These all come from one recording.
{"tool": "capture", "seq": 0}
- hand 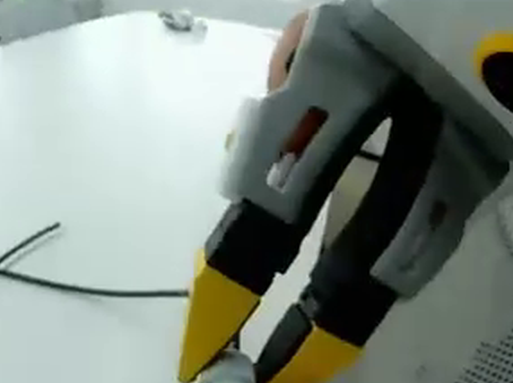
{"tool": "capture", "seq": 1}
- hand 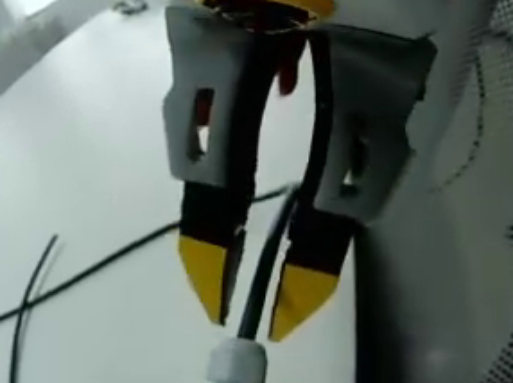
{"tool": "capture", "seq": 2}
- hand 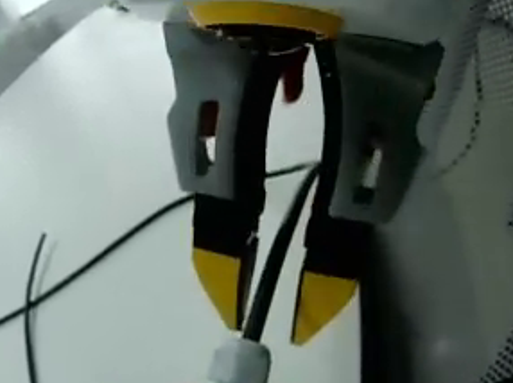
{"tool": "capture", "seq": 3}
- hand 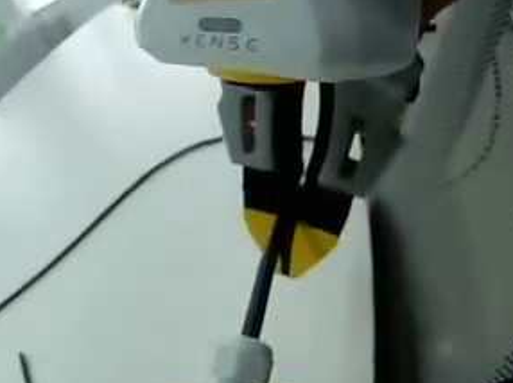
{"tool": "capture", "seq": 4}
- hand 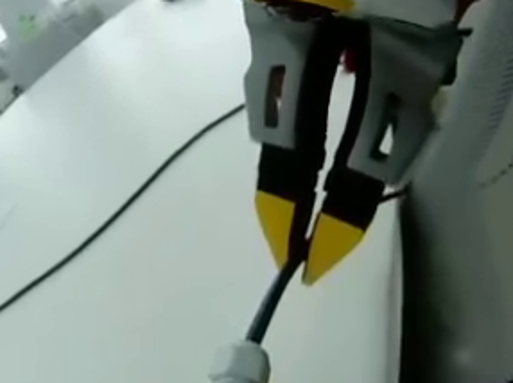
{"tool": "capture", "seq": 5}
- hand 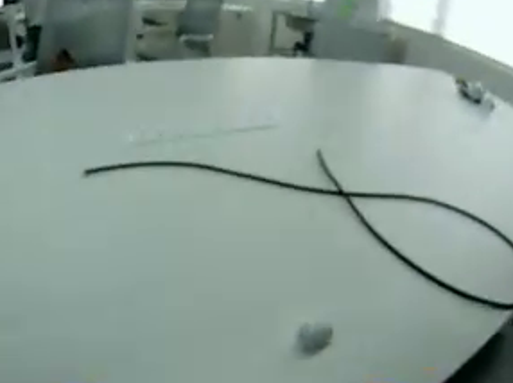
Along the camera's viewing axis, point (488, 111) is 131.6cm out.
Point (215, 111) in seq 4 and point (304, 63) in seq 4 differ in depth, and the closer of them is point (304, 63) in seq 4.
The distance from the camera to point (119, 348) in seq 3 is 27.1cm.
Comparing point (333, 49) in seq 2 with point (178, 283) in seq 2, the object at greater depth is point (178, 283) in seq 2.
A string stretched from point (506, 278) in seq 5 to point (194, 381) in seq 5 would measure 44.8cm.
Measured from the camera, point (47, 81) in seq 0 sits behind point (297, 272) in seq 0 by 38.2cm.
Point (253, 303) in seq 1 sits 12.8cm from the camera.
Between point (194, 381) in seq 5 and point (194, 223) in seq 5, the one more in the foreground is point (194, 381) in seq 5.
